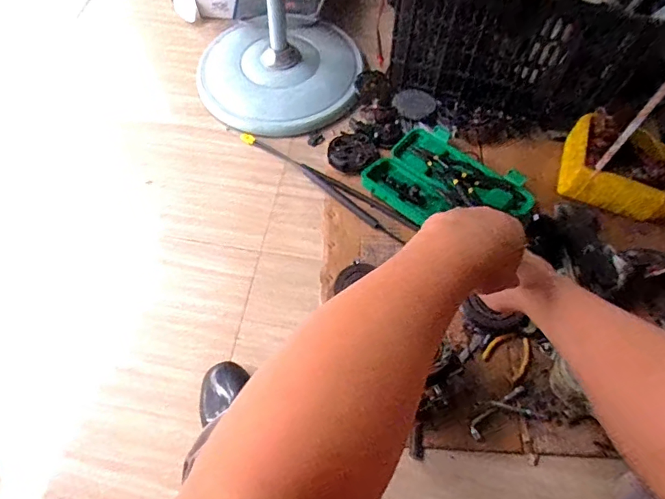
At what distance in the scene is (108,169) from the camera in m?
1.027

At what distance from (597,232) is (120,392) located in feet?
3.119

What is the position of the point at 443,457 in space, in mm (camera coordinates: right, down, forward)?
(177, 330, 757)

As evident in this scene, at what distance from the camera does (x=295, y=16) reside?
3.814ft

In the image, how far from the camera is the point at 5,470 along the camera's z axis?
727mm

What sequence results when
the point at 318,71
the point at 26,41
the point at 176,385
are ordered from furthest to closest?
the point at 26,41 → the point at 318,71 → the point at 176,385

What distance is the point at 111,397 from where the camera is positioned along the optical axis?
0.795 metres

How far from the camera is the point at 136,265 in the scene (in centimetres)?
92.8

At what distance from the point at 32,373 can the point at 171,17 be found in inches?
38.99

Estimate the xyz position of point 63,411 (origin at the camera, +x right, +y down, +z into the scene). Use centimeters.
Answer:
(-45.7, 27.4, 77.7)

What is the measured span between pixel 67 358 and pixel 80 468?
198 mm

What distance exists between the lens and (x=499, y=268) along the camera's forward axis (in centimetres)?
37.1

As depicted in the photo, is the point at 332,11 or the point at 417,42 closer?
the point at 417,42

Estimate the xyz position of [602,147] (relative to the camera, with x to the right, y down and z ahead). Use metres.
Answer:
(0.496, -0.188, 0.888)

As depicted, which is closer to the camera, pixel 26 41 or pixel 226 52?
pixel 226 52

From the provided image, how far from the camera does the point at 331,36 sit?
1.159m

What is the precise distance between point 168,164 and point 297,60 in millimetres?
394

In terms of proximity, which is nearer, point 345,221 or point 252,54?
point 345,221

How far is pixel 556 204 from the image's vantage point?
0.952 metres

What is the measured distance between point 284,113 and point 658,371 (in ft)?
2.922

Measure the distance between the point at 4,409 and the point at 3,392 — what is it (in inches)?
1.35

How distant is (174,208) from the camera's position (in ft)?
3.156

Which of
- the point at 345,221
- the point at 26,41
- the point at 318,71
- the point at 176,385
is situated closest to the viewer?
the point at 176,385
